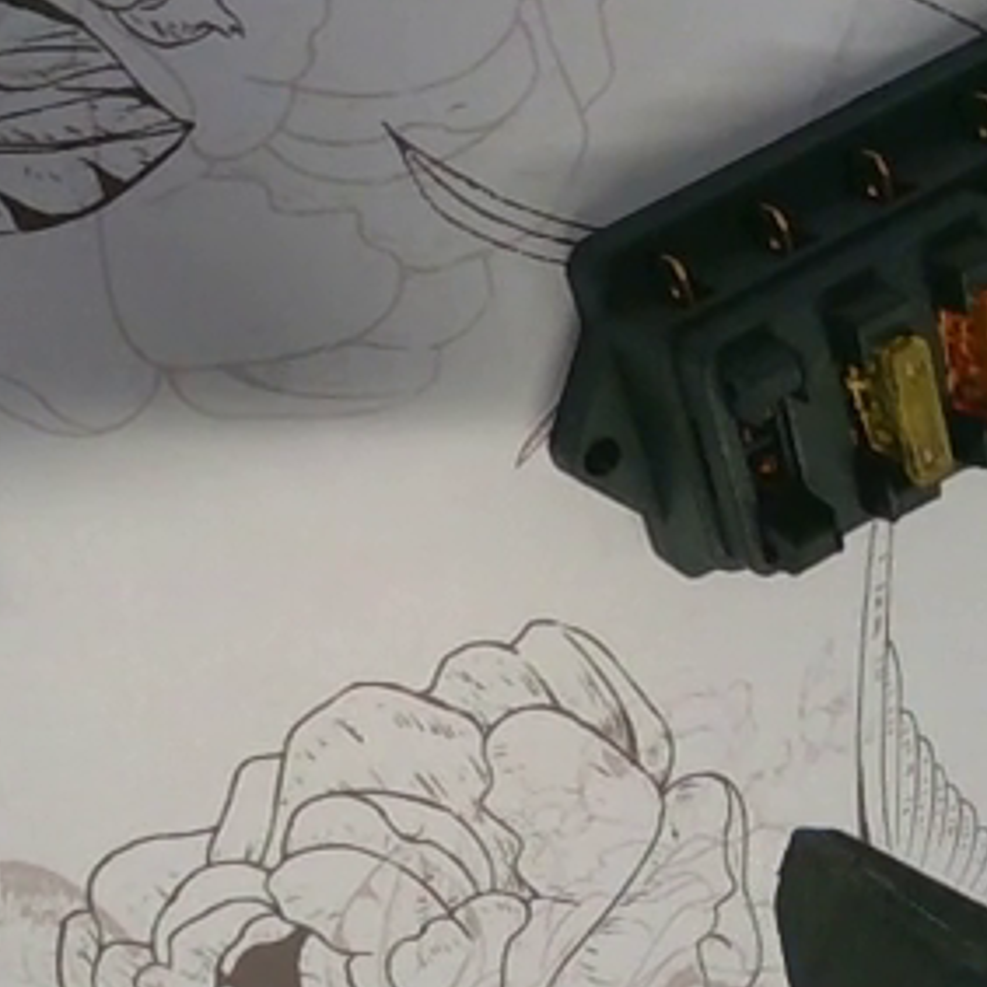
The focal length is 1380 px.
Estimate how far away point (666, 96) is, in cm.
17.6
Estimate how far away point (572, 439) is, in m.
0.19
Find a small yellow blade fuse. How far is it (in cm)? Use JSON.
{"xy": [901, 404], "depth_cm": 16.6}
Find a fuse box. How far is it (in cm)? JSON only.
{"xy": [855, 316], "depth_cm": 16.4}
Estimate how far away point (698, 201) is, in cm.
17.8
